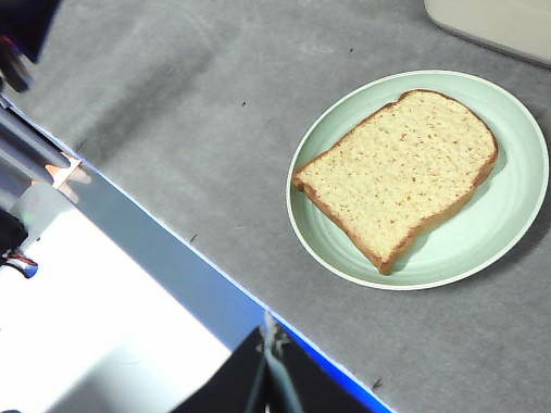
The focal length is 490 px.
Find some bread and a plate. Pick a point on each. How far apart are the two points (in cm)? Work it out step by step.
Bread: at (407, 169), depth ≈ 38.8 cm
Plate: at (460, 248), depth ≈ 36.6 cm
Gap across the image ≈ 7.1 cm
Depth gap = 38.8 - 36.6 = 2.2 cm
Distance = √(gap across the image² + depth gap²) = √(7.1² + 2.2²) = 7.4 cm
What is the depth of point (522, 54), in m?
0.399
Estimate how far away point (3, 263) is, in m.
0.530
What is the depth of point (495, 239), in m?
0.357
